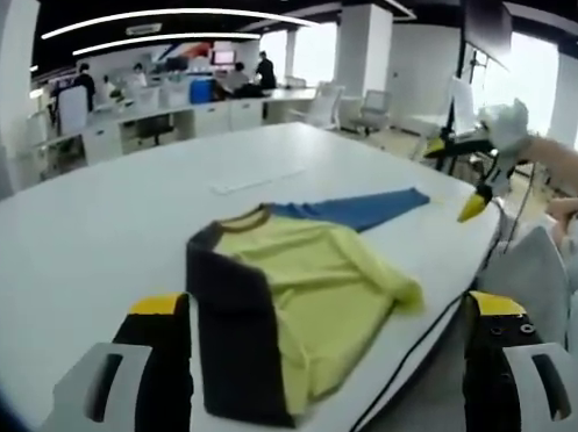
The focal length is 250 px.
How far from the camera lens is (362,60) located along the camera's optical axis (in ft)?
11.983

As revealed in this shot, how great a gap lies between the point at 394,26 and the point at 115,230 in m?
5.884

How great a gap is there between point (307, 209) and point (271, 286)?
251mm

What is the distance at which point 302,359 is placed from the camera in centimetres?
25.5

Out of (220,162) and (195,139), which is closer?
(220,162)

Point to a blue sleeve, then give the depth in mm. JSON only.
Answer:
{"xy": [363, 209], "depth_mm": 577}

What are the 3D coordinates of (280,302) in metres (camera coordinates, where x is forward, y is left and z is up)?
(0.345, 0.014, -0.126)

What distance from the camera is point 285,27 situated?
538.8 centimetres

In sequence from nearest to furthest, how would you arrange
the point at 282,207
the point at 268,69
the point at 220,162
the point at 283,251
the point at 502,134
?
the point at 502,134
the point at 283,251
the point at 282,207
the point at 220,162
the point at 268,69

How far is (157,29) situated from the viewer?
4.107m

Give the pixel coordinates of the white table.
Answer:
(71, 245)

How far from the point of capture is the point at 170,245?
451 mm

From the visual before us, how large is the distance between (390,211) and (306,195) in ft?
0.717

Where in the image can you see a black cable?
(408, 348)

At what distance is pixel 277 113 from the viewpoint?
10.297ft

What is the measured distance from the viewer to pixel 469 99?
2.603 feet

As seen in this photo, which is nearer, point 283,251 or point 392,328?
point 392,328

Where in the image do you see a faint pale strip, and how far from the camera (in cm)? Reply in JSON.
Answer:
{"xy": [257, 181], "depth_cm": 70.1}

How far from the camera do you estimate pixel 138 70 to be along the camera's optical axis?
4.239 meters

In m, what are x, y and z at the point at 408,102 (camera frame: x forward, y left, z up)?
(4.326, -2.469, 2.365)

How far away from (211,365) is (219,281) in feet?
0.424

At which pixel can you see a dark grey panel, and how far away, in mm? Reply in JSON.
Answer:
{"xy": [234, 338], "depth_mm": 290}
